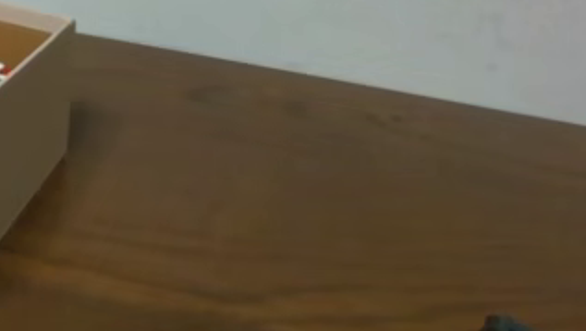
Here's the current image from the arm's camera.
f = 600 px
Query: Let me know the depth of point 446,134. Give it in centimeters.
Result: Roughly 58.9 centimeters.
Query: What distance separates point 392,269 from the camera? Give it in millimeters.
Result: Estimated at 399 millimeters.
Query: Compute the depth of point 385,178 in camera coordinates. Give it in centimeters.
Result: 49.5 centimeters.
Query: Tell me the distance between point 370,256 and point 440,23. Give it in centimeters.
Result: I get 30.7 centimeters.
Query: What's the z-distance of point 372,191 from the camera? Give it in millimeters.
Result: The depth is 473 millimeters.
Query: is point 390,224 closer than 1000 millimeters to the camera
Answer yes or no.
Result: yes
